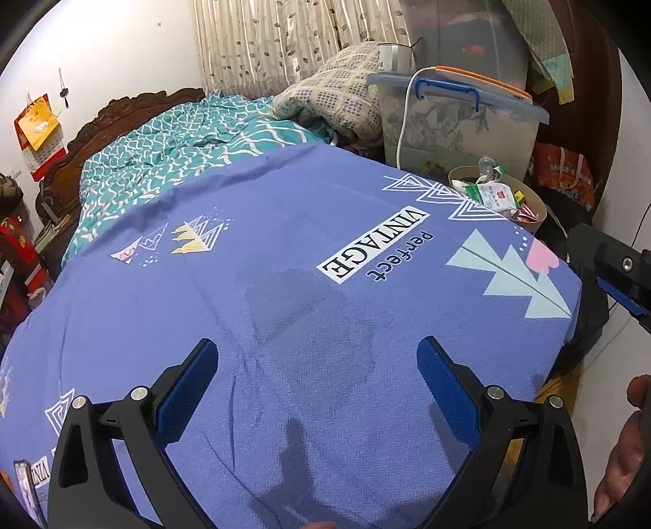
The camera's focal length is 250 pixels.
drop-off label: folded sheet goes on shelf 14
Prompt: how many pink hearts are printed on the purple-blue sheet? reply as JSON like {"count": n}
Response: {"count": 1}

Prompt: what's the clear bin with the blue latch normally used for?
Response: storing household items

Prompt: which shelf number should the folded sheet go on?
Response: The folded sheet should go on shelf 14.

Prompt: How far away does point (441,444) sit from the point where this was shot (inches)?
Response: 4.9 inches

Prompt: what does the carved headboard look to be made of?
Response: dark brown wood

Prompt: Which is the closer of the two, the blue cloth at (285,285) or point (365,432)?
Response: Point (365,432)

